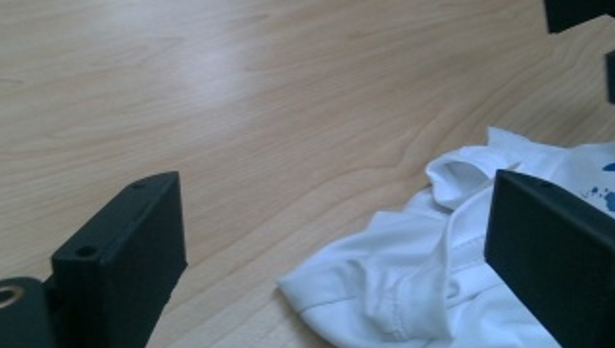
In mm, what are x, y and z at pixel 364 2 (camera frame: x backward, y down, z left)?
(-354, -145, -48)

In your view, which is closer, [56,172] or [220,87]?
[56,172]

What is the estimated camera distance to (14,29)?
0.251 m

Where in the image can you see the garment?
(421,266)

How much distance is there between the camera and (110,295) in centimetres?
6.2

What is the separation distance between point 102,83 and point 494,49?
29.2 cm

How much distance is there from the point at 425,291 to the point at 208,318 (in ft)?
0.263

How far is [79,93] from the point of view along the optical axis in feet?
0.734

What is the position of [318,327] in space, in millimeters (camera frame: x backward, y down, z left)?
(-150, 55, -4)

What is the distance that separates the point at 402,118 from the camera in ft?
0.844

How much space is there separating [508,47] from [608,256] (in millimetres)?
325

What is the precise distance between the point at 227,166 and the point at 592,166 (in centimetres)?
16.6

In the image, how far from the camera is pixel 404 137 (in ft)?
0.805

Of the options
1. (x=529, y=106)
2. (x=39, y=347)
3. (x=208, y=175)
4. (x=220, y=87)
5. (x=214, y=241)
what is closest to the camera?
(x=39, y=347)

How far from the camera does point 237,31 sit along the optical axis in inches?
11.46

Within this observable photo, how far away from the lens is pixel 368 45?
12.14 inches

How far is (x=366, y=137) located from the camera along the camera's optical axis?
0.787 ft

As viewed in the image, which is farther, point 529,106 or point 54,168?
point 529,106
